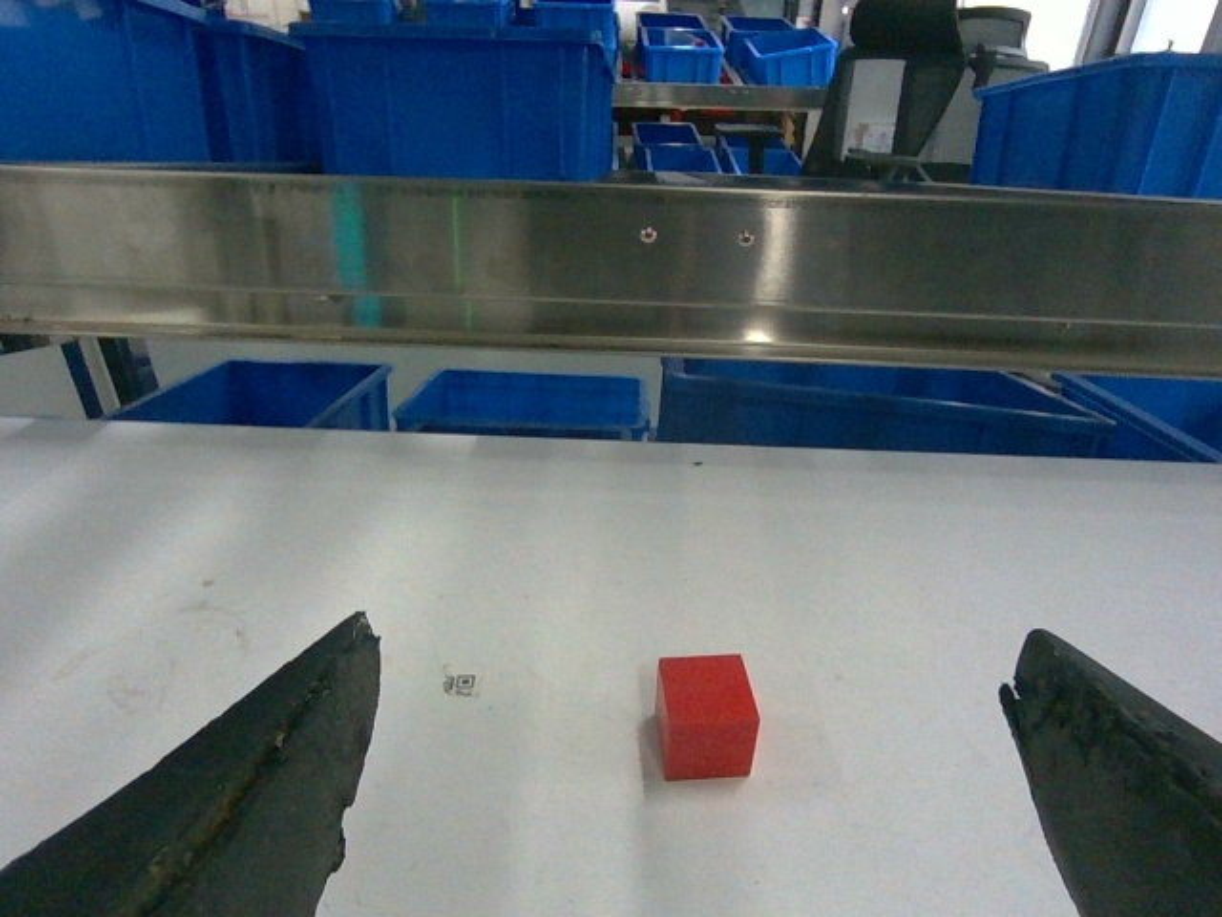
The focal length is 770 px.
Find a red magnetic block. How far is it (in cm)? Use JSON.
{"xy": [707, 715], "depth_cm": 29.5}
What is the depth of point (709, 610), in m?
0.40
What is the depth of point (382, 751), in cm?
32.0
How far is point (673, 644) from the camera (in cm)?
37.8
